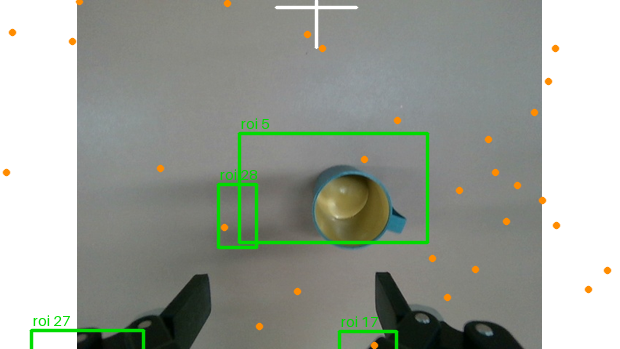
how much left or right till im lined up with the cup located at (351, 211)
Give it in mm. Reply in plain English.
67 mm right, more or less.
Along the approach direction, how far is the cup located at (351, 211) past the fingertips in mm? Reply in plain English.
Roughly 215 mm.
